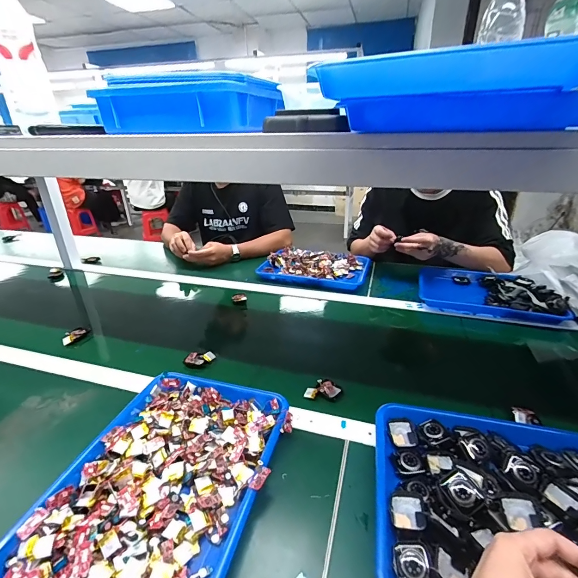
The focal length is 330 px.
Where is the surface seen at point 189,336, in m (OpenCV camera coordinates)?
(-0.407, 0.195, 1.375)

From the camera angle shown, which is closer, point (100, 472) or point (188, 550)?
point (188, 550)

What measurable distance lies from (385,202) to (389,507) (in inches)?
35.04

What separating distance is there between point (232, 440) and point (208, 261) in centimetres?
71.4

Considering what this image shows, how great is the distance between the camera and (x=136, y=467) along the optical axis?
43.8 cm

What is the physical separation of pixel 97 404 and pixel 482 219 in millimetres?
949

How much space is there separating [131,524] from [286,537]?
175 mm

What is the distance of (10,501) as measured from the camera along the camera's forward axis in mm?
434

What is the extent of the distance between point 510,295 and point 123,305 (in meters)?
1.23

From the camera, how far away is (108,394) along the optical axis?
586mm

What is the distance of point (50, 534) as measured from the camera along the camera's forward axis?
1.222 feet

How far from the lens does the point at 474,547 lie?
0.33 metres

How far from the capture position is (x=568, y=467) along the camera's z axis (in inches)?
15.50

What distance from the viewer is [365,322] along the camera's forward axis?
109.3 centimetres

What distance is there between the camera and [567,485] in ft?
1.25

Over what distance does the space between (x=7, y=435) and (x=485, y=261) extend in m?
1.02

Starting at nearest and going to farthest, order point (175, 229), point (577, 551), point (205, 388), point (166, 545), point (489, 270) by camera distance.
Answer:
point (577, 551) → point (166, 545) → point (205, 388) → point (489, 270) → point (175, 229)

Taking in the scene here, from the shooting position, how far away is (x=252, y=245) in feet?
3.70

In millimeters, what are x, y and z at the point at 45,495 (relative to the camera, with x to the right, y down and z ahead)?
(-291, 247, 400)

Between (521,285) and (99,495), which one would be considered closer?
(99,495)

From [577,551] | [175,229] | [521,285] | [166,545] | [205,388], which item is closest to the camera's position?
[577,551]

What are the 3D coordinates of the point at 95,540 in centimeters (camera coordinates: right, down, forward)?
(-20.6, 26.7, 35.5)

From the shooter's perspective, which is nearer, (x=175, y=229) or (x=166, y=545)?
(x=166, y=545)
